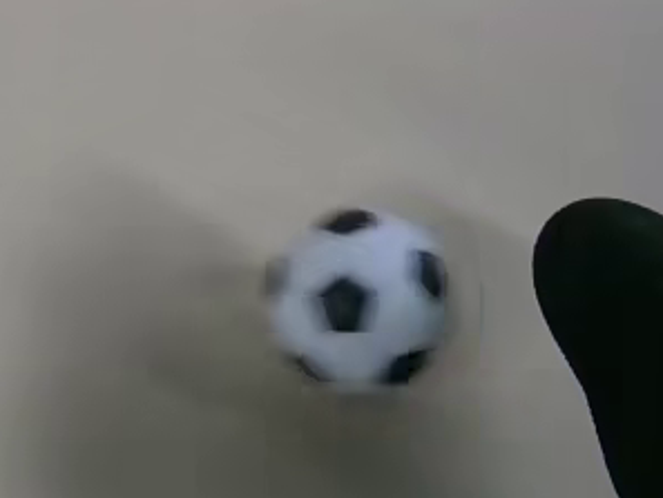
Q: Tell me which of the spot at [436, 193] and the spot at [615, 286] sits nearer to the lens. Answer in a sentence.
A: The spot at [615, 286] is in front.
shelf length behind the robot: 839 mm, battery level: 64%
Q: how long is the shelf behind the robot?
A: the shelf behind the robot is 839 mm long.
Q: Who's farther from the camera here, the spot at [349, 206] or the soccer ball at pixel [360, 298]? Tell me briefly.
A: the spot at [349, 206]
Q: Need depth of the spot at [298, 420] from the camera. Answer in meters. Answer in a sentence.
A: It's about 0.112 meters away.
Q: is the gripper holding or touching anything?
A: nothing that can be seen
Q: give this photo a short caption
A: blurry soccer ball on a plain surface
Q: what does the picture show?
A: a slightly blurry black and white soccer ball sits on a plain greyish surface, with a dark rounded shape poking in from the right.
